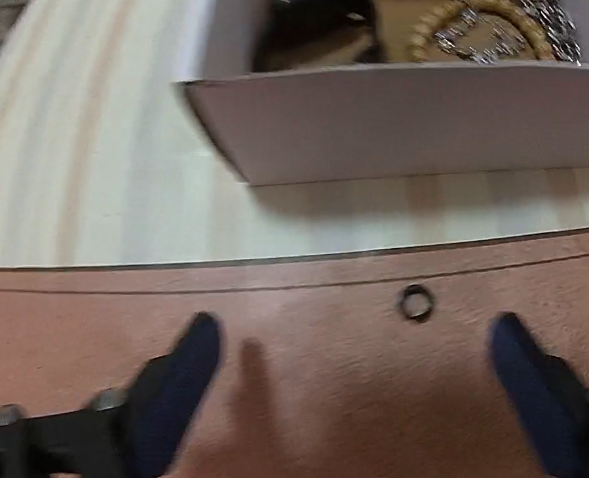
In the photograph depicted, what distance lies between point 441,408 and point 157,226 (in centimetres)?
13.4

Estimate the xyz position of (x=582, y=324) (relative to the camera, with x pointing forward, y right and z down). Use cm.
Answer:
(12.8, 11.2, 3.7)

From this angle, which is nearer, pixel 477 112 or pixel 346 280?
pixel 477 112

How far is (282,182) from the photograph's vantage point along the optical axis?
159mm

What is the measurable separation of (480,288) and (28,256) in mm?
209

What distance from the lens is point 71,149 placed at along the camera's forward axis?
0.186 m

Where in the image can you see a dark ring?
[416,304]

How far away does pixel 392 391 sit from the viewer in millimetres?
135

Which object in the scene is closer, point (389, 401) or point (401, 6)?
point (389, 401)

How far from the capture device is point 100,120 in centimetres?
18.8

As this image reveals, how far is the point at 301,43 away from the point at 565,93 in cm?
12.5

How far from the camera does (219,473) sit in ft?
0.443

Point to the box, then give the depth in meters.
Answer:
(450,129), 0.118 meters

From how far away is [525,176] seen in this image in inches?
5.81

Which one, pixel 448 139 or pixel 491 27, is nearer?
pixel 448 139

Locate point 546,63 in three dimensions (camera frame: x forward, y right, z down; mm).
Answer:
(83, 65, -46)

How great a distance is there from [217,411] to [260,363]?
2.6 centimetres

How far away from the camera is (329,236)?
0.504 ft

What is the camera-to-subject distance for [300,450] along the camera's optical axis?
13.4 cm
